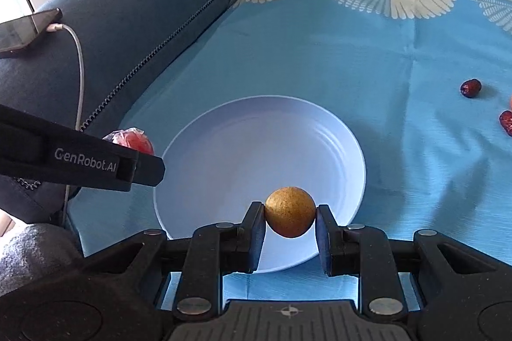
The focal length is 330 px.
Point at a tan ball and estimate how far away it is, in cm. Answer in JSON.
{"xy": [289, 208], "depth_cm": 13.2}
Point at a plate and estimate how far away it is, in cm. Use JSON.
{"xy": [251, 147], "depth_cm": 33.6}
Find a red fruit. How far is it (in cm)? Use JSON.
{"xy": [510, 121], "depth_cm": 31.3}
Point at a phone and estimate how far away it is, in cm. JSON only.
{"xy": [21, 27], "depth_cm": 28.1}
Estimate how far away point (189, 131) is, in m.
0.337
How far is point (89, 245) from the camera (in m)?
0.261
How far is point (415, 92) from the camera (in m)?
0.379
